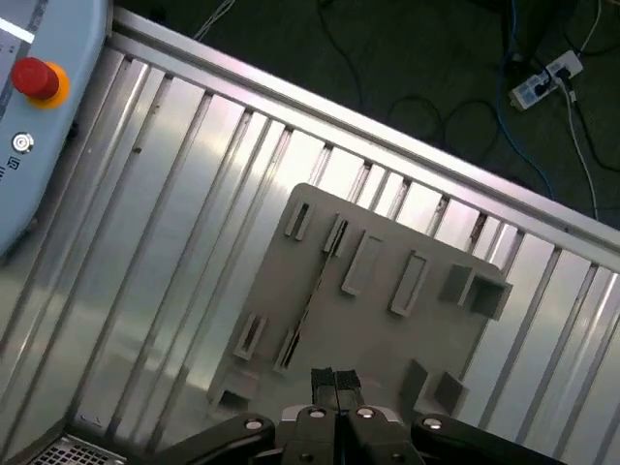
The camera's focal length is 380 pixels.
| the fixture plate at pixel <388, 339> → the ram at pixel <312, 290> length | 83 millimetres |
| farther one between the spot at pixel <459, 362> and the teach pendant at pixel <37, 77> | the spot at pixel <459, 362> |
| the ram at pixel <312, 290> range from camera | 344 millimetres |
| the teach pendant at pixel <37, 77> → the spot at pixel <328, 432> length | 324 millimetres |
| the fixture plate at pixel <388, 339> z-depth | 347 millimetres |
